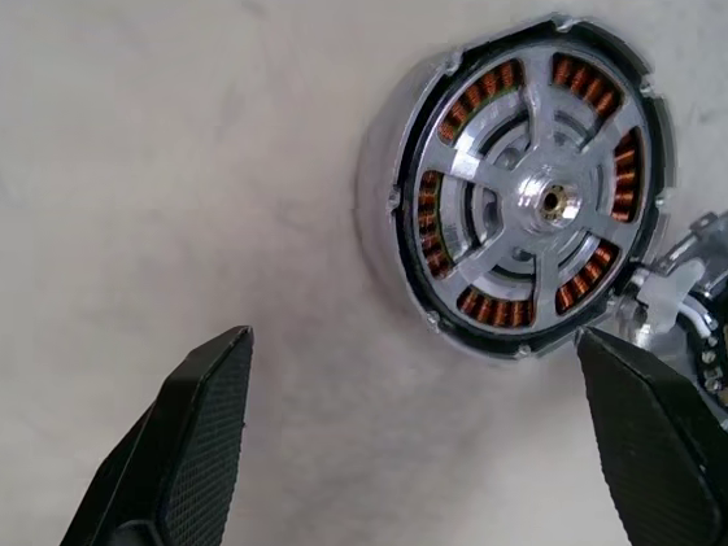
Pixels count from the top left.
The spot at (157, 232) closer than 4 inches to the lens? no
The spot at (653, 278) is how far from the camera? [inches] approx. 5.7 inches
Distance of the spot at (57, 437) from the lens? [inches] approx. 5.0 inches
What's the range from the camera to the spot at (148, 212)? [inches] approx. 5.0 inches
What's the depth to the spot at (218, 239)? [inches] approx. 5.3 inches
